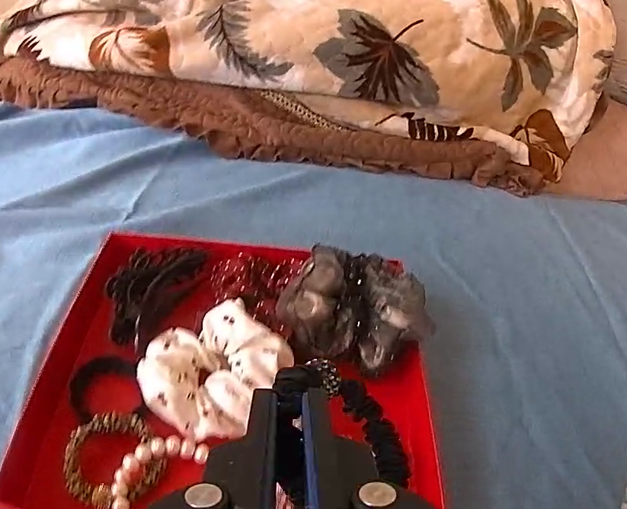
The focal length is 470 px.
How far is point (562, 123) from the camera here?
52.2 cm

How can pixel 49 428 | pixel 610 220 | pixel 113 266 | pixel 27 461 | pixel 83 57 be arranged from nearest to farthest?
pixel 27 461 → pixel 49 428 → pixel 113 266 → pixel 83 57 → pixel 610 220

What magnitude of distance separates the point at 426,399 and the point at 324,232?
0.216m

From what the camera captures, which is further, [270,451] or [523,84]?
[523,84]

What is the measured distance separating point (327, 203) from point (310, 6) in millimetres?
232

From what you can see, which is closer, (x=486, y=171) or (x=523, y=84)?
(x=523, y=84)

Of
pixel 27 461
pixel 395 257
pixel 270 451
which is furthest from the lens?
pixel 395 257

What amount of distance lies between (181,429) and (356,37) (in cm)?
41.9

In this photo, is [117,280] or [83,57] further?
[83,57]

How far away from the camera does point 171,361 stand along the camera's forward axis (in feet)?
0.847

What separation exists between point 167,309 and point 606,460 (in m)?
0.343

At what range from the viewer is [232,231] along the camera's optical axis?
0.423 meters

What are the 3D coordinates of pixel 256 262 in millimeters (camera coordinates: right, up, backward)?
(-43, -6, -352)

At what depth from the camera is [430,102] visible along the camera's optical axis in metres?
0.503

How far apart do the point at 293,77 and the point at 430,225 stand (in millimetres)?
218

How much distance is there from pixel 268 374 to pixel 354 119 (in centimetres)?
36.0

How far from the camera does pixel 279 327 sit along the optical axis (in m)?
0.293

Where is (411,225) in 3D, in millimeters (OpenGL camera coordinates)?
(101, 31, -474)

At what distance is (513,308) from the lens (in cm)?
39.1

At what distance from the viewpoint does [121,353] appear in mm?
294

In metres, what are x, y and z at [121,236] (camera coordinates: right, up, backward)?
(-0.152, 0.015, -0.351)

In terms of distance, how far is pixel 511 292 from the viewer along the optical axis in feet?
1.338

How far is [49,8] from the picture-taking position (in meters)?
0.531
